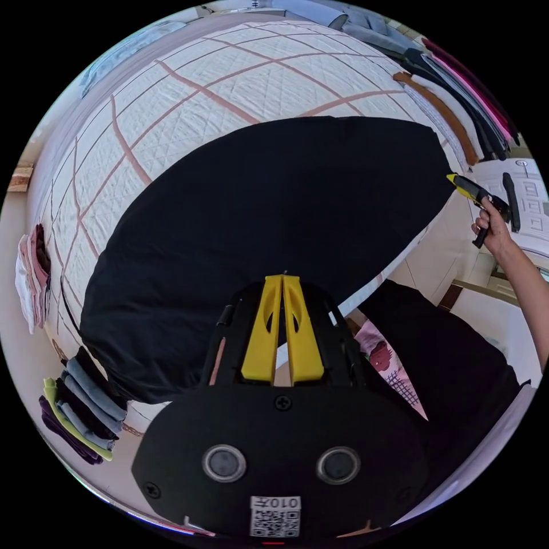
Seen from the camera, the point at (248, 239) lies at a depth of 21 centimeters.
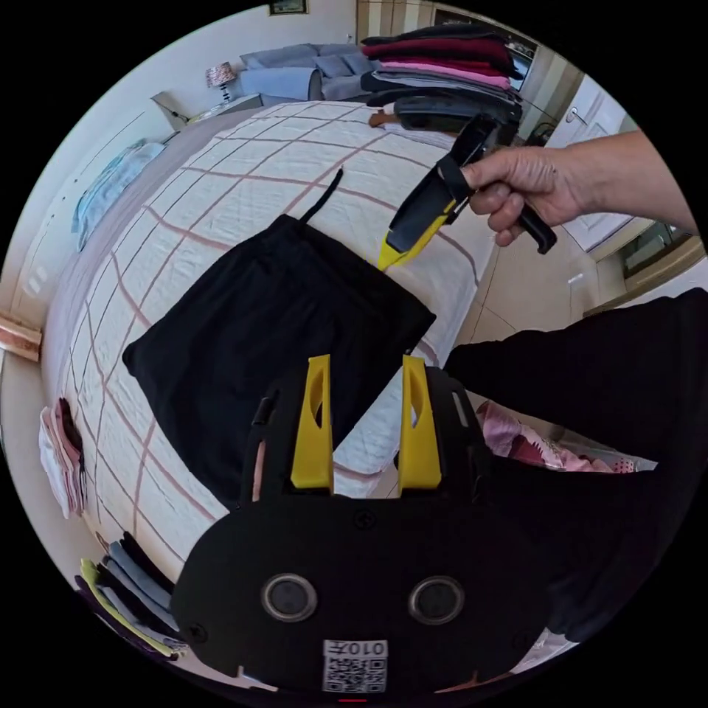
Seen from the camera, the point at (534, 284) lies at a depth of 104 centimeters.
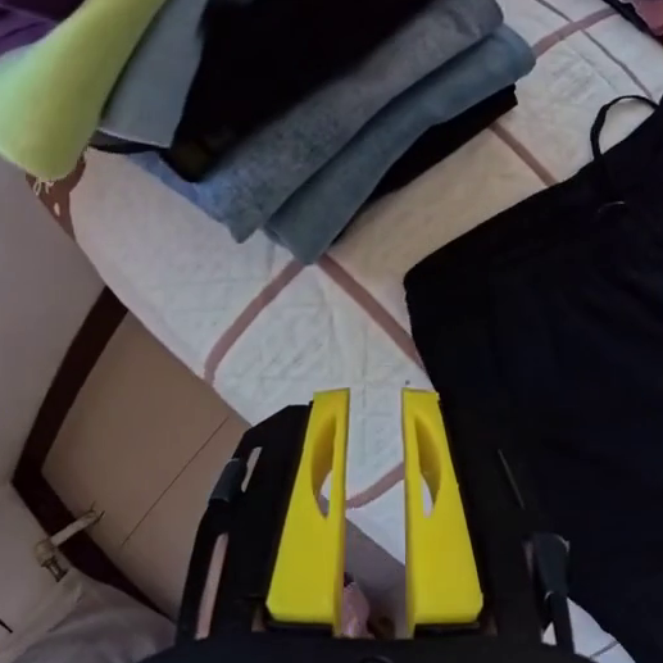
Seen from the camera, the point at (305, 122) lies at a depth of 19 centimeters.
